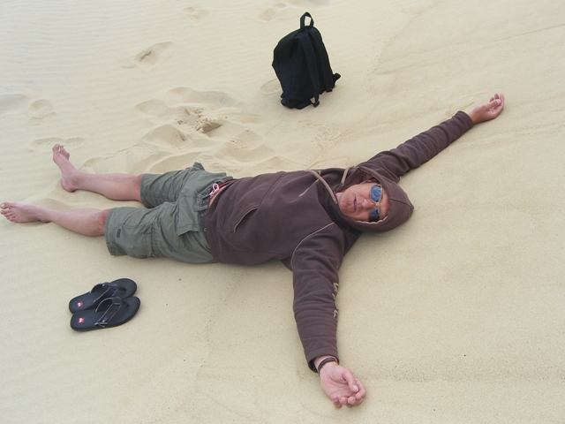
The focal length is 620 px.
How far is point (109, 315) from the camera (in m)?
2.33
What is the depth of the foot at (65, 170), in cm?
305.8
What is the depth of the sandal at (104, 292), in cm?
243.4
